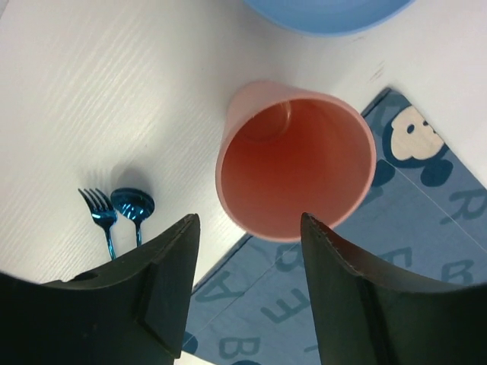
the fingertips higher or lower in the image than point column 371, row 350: higher
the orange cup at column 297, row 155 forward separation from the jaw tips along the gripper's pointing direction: 0.09 meters
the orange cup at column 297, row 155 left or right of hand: right
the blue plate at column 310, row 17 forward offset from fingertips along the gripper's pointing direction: 0.16 meters
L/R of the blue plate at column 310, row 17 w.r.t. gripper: right
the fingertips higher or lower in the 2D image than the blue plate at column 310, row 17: lower
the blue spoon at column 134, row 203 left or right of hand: left
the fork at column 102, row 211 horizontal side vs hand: left
